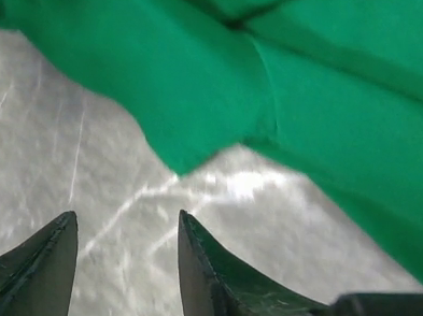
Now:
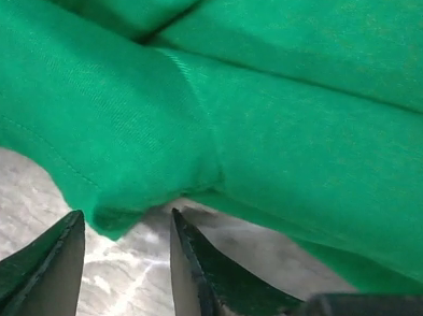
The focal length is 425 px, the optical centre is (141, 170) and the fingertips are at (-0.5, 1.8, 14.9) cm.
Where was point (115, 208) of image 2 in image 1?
[190, 149]
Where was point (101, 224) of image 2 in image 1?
[173, 162]
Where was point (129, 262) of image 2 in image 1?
[189, 197]
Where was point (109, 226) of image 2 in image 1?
[178, 165]
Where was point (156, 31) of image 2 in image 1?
[242, 20]
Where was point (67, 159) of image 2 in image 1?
[157, 108]
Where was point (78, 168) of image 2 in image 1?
[164, 116]
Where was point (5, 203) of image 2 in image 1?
[92, 141]
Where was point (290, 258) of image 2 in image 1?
[315, 202]
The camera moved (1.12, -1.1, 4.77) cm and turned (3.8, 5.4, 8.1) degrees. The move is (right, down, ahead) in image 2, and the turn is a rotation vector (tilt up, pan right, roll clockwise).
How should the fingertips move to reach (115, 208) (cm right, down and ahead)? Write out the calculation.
Same point in image 1: (190, 149)
Lens distortion: small
With the camera's turn undone = (190, 149) rotated by (-3.8, -5.4, -8.1) degrees = (148, 173)
Disparity in y = 173 - 208 = -35 px
Pixels from centre = 173 - 170 = 3 px
Depth = (focal length × move down - pixels from centre × move ahead) / disparity = (425 × (-1.1) - 3 × 4.77) / (-35) = (-467.5 - 14.31) / (-35) = -481.81 / (-35) = 13.8 cm
Right of the camera = (x - centre x) × depth / focal length = (115 - 141) × 13.8 / 425 = -0.8 cm
Down from the camera = (y - centre y) × depth / focal length = (208 - 170) × 13.8 / 425 = 1.2 cm
From the fingertips = (right, down, depth) - fingertips = (-0.8, 1.2, 13.8) - (-0.5, 1.8, 14.9) = (-0.3, -0.6, -1.1) cm
Between the fingers? maybe
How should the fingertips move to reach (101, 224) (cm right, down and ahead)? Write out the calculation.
Same point in image 1: (173, 162)
Lens distortion: small
With the camera's turn undone = (173, 162) rotated by (-3.8, -5.4, -8.1) degrees = (134, 189)
Disparity in y = 189 - 224 = -35 px
Pixels from centre = 189 - 170 = 19 px
Depth = (focal length × move down - pixels from centre × move ahead) / disparity = (425 × (-1.1) - 19 × 4.77) / (-35) = (-467.5 - 90.63) / (-35) = -558.13 / (-35) = 15.9 cm
Right of the camera = (x - centre x) × depth / focal length = (101 - 141) × 15.9 / 425 = -1.5 cm
Down from the camera = (y - centre y) × depth / focal length = (224 - 170) × 15.9 / 425 = 2.0 cm
From the fingertips = (right, down, depth) - fingertips = (-1.5, 2.0, 15.9) - (-0.5, 1.8, 14.9) = (-1.0, 0.2, 1.0) cm
Between the fingers? maybe
